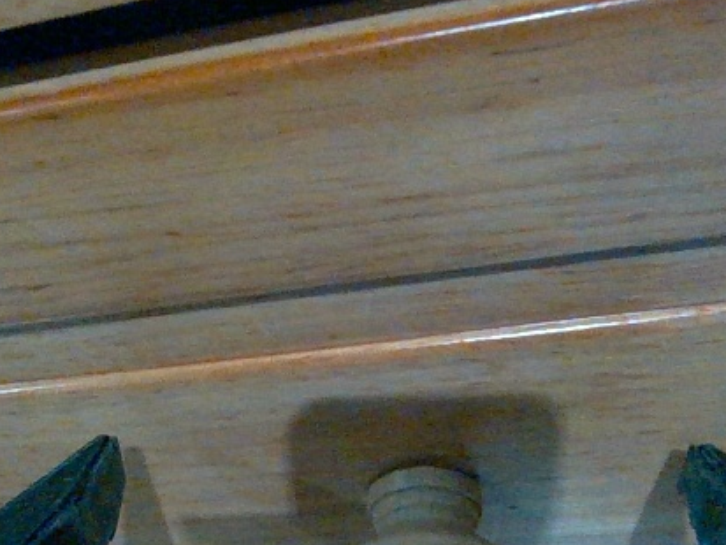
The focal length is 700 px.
Query: What depth does the camera see the round wooden knob at (429, 542) at in cm? Reply in plain English.
Result: The range from the camera to the round wooden knob at (429, 542) is 10 centimeters.
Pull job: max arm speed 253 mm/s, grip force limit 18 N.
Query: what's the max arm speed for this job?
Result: 253 mm/s
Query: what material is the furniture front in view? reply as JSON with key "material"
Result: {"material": "wood"}
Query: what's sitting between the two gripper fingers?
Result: a round wooden knob
Query: How far is the round wooden knob at (429, 542) away from the spot at pixel (470, 322) in cm? Reply in plain English.
Result: The distance separating the round wooden knob at (429, 542) and the spot at pixel (470, 322) is roughly 3 centimeters.
Query: What's the range from the camera to the drawer at (338, 187) in cm? Reply in plain English.
Result: The drawer at (338, 187) lies at roughly 8 centimeters from the camera.
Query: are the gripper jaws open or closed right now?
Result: open
